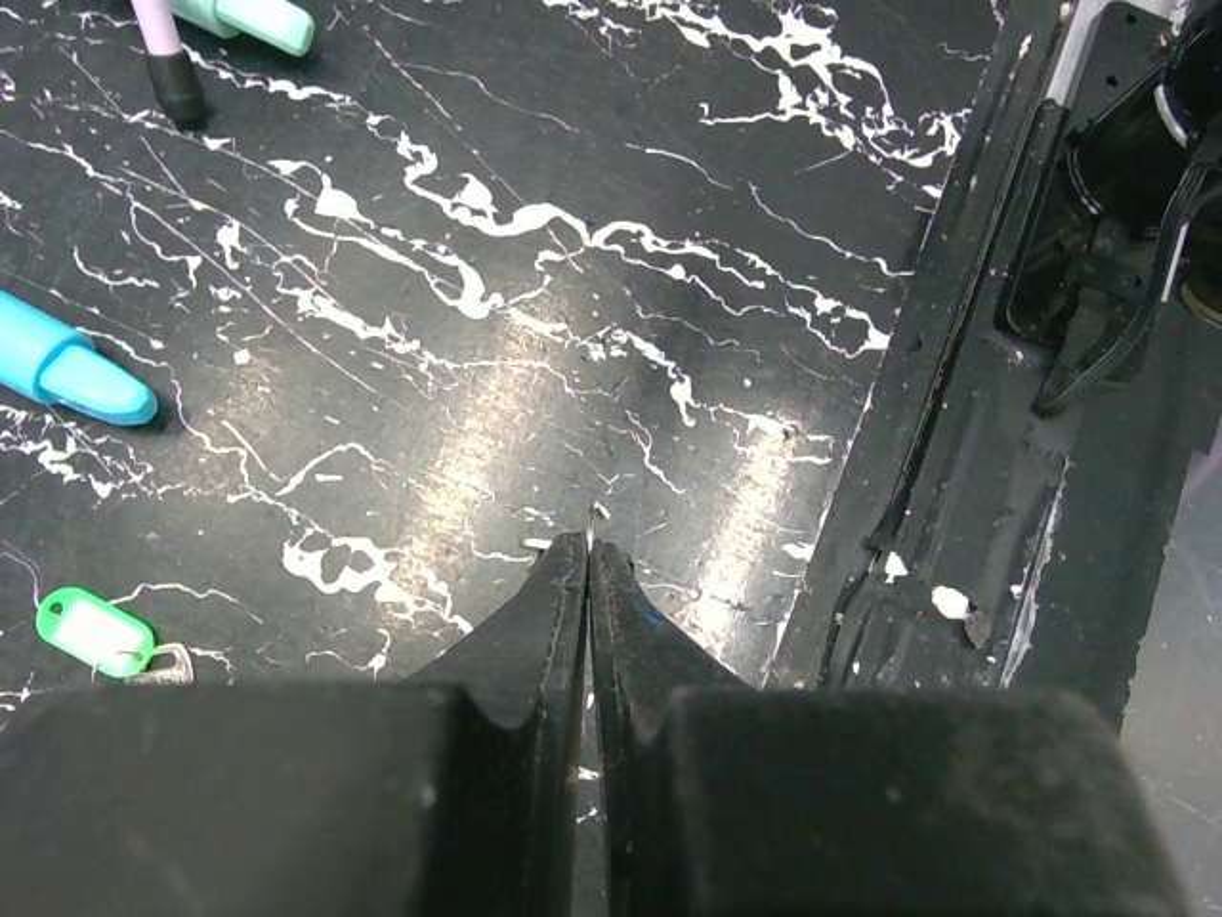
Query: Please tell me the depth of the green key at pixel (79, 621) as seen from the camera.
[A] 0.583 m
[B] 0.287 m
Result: [B] 0.287 m
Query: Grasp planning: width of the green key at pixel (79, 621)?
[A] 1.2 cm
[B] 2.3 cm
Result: [B] 2.3 cm
